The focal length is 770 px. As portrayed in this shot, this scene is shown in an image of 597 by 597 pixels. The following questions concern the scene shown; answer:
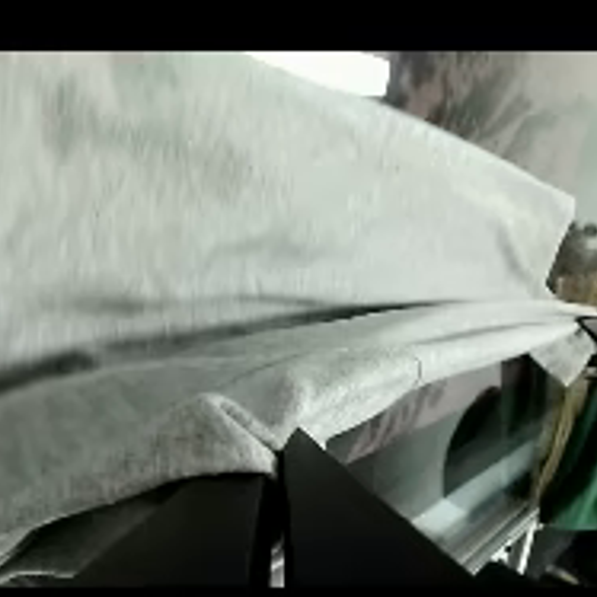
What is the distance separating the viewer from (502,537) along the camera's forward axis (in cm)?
81.3

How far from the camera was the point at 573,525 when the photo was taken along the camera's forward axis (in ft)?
3.050

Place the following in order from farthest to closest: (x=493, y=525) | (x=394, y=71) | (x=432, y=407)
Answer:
1. (x=493, y=525)
2. (x=432, y=407)
3. (x=394, y=71)

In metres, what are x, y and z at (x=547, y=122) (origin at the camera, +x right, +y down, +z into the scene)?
(0.210, -0.148, 0.661)

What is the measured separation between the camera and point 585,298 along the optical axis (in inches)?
34.89

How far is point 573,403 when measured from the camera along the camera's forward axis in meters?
0.894

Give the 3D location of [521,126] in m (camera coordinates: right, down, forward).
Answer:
(0.174, -0.135, 0.611)

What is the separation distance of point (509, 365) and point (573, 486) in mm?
265

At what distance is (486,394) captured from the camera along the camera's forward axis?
2.318 ft

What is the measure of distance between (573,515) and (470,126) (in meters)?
0.580

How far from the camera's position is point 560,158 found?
69.9 cm

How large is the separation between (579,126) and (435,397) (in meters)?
0.309

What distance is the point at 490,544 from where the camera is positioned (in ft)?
2.600

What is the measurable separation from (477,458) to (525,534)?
0.692ft

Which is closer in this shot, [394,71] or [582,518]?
[394,71]

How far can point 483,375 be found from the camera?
68.5 cm

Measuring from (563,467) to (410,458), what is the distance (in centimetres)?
39.1

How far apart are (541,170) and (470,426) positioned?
232 mm

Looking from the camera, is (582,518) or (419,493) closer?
(419,493)

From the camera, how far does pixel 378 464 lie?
1.841ft

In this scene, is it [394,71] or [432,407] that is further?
[432,407]

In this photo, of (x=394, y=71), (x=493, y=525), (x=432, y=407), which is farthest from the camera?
(x=493, y=525)

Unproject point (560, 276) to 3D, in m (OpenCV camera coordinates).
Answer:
(0.268, -0.023, 0.794)
